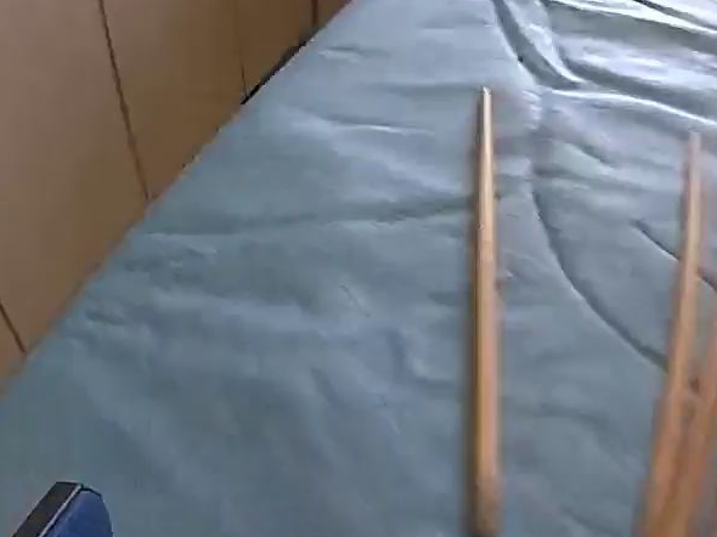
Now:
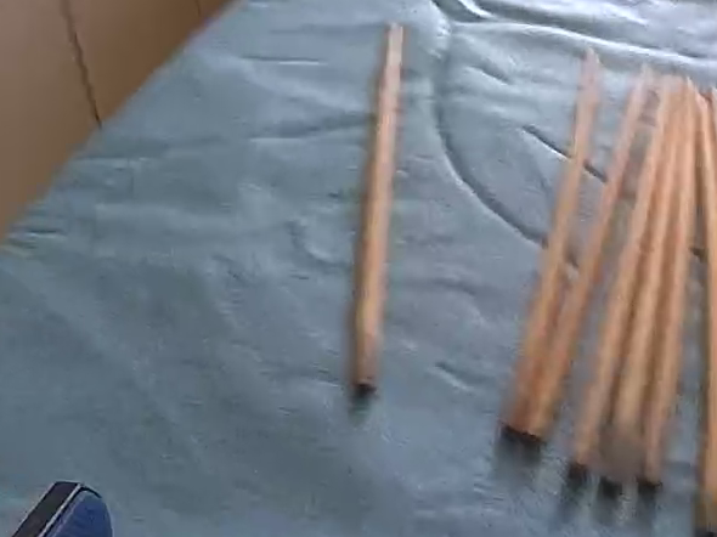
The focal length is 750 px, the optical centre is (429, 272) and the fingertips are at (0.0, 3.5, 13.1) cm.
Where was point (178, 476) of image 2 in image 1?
out of view
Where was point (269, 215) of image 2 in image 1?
[363, 319]
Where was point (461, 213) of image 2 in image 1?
[572, 324]
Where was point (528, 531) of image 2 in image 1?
out of view
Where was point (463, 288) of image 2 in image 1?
[581, 417]
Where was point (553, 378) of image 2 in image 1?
[679, 524]
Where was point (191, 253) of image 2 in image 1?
[278, 362]
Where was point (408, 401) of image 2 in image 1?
out of view
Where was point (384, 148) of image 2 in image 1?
[486, 243]
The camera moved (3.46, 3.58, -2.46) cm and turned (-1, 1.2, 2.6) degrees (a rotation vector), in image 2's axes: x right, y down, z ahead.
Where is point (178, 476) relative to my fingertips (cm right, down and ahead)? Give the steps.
In image 1: out of view, so can't triangulate
Depth ≈ 20.7 cm
Right of the camera ≈ -7.4 cm
Down from the camera ≈ 6.0 cm
From the fingertips = (right, down, depth) - fingertips = (-7.4, 6.0, 20.7) - (0.0, 3.5, 13.1) = (-7.4, 2.5, 7.6) cm
Would the fingertips close on that exact spot? no
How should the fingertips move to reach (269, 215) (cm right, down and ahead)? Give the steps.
In image 1: (363, 319)
Lens distortion: small
Corrected for the turn = (363, 319) rotated by (1, -1.2, -2.6) degrees = (349, 309)
Shift in y = 309 - 215 = 94 px
Pixels from centre = 309 - 272 = 37 px
Depth = (focal length · move down - pixels from centre · move ahead) / shift = (750 · 3.58 - 37 · (-2.46)) / 94 = (2685 - (-91.02)) / 94 = 2776.02 / 94 = 29.5 cm
Right of the camera = (x - centre x) · depth / focal length = (269 - 429) · 29.5 / 750 = -6.3 cm
Down from the camera = (y - centre y) · depth / focal length = (215 - 272) · 29.5 / 750 = -2.2 cm
From the fingertips = (right, down, depth) - fingertips = (-6.3, -2.2, 29.5) - (0.0, 3.5, 13.1) = (-6.3, -5.7, 16.4) cm
Would the fingertips close on that exact spot? no
